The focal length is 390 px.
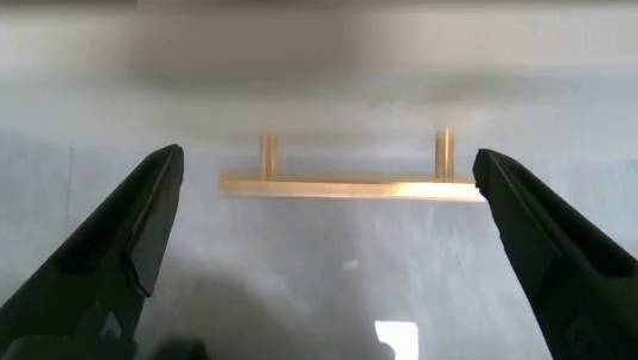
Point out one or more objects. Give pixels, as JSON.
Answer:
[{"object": "handle", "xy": [352, 187]}]

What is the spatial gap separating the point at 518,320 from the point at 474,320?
3.0 centimetres

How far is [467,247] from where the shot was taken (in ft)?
0.91

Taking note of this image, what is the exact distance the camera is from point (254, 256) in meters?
0.29

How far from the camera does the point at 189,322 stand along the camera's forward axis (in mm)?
287

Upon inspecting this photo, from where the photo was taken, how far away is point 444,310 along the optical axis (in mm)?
279

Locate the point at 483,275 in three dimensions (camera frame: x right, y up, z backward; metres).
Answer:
(0.114, -0.066, -0.277)

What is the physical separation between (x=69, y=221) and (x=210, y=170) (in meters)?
0.13

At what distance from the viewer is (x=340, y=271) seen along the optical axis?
28.3 centimetres

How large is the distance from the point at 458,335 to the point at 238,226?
0.17 meters

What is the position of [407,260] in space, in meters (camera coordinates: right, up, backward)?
(0.062, -0.057, -0.281)

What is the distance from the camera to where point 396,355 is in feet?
0.92

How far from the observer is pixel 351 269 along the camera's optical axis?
28.2 cm

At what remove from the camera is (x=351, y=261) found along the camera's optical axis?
0.927 feet

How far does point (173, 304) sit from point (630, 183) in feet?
1.10
